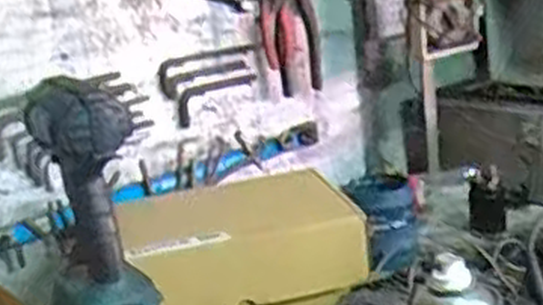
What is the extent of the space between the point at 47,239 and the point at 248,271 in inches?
10.56

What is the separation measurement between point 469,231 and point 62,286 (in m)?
0.608

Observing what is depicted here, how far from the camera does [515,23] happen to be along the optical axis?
1569 millimetres

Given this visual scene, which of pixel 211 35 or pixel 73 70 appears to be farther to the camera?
pixel 211 35

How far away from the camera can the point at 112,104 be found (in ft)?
2.287

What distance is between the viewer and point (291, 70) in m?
1.211

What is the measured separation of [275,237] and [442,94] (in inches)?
20.37

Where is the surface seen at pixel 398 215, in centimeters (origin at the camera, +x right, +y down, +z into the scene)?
(15.9, 7.8, 110.1)

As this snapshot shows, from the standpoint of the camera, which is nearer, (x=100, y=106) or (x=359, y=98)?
(x=100, y=106)

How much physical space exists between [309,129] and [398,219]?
0.737 ft

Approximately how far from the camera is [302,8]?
1.206 m

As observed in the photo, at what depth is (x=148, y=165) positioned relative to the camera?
109.9 centimetres

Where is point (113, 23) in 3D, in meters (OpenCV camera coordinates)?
(-0.185, -0.152, 1.054)

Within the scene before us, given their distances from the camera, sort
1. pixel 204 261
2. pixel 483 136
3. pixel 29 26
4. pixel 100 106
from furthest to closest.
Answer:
pixel 483 136 > pixel 29 26 > pixel 204 261 > pixel 100 106

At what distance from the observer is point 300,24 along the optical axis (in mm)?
1208

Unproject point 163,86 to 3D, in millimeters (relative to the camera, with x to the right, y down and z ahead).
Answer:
(-133, -81, 1107)

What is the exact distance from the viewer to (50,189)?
1.029 m

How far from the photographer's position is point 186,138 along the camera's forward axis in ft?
3.734

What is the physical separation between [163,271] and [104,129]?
218 millimetres

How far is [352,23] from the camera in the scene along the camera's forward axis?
1304 millimetres

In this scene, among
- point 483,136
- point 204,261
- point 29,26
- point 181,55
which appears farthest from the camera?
point 483,136

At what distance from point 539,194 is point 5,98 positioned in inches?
29.46

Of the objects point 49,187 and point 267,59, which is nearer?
point 49,187
